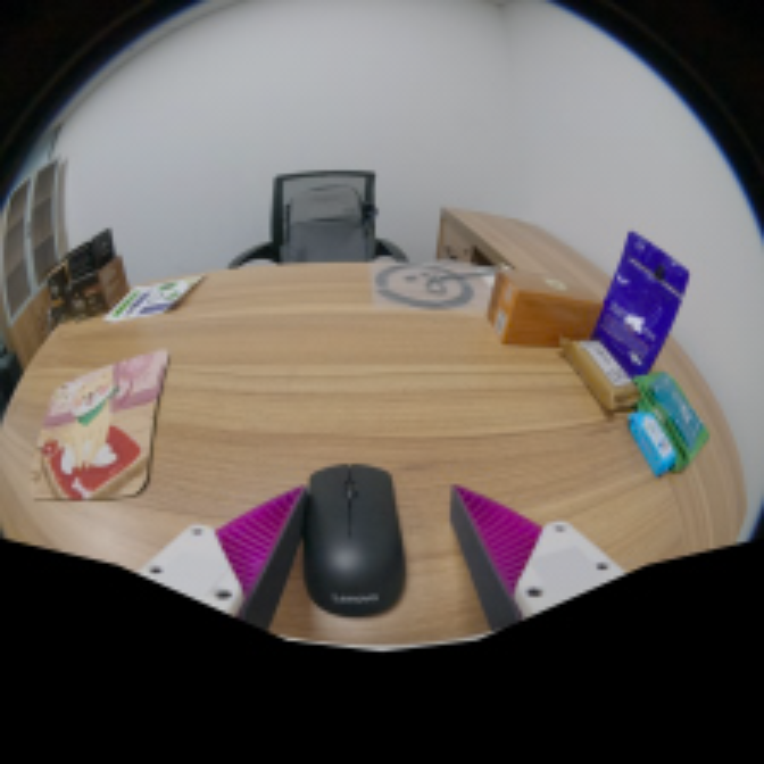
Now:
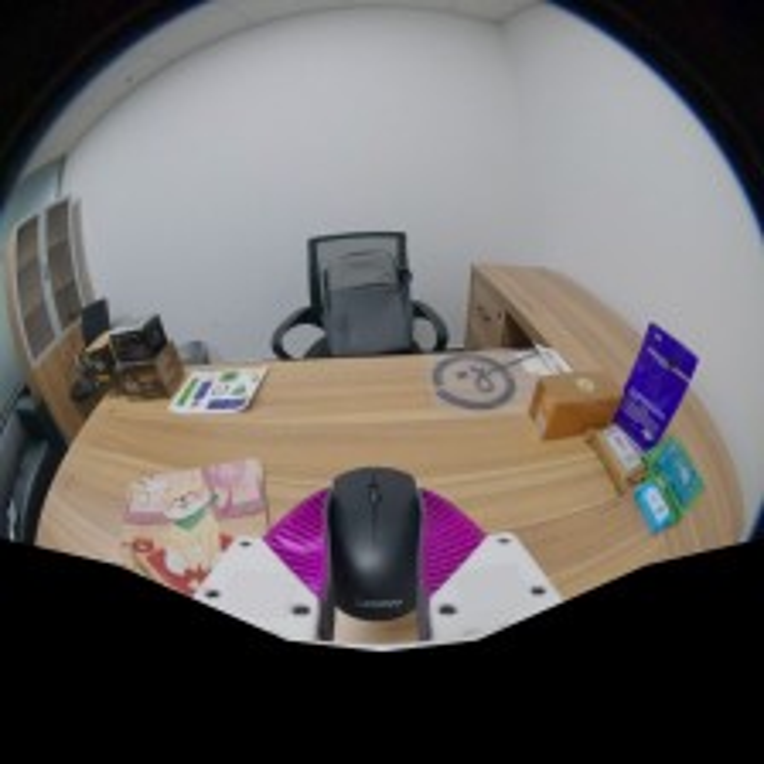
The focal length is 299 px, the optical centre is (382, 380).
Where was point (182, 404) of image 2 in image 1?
[118, 314]
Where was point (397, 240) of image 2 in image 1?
[366, 179]
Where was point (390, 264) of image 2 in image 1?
[355, 199]
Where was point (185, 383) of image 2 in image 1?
[126, 296]
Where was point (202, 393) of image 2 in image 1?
[139, 303]
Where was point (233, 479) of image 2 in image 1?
[139, 370]
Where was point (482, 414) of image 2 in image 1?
[430, 312]
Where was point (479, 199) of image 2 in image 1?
[457, 152]
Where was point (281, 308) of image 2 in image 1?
[245, 251]
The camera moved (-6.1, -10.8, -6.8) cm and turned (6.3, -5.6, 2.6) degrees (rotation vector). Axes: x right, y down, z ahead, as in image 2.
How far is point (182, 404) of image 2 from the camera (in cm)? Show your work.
In image 1: (118, 314)
Lens distortion: too large to triangulate
Depth by eye ≈ 50.6 cm
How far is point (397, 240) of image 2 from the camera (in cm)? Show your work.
In image 1: (366, 179)
Lens distortion: too large to triangulate
Depth by eye ≈ 115.8 cm
